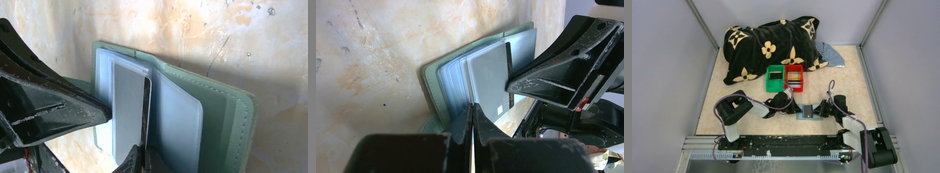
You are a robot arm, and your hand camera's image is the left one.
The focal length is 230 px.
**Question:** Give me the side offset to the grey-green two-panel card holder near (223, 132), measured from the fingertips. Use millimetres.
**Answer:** 38 to the right

